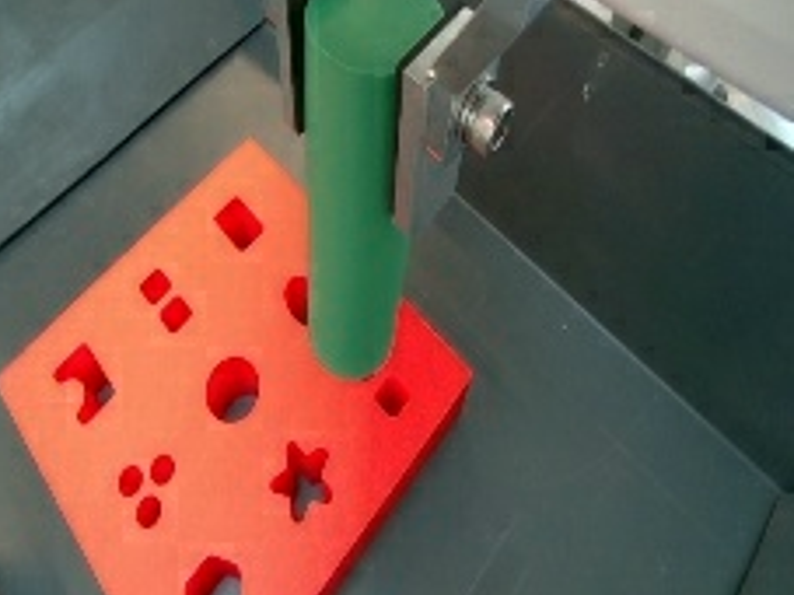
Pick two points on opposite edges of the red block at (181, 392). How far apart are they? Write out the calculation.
Real span ~ 22.9 cm
Edges: (85, 291), (345, 565)
Span in the image = sqrt((345 - 85)**2 + (565 - 291)**2) = 378 px
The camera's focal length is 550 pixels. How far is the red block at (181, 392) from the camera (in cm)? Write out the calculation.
Distance = focal length * real span / span in the image = 550 * 22.9 / 378 = 33.3 cm
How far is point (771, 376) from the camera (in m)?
0.338
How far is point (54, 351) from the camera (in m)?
0.369
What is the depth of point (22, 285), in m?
0.448
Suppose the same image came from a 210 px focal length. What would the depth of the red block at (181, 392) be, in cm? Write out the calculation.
Distance = focal length * real span / span in the image = 210 * 22.9 / 378 = 12.7 cm
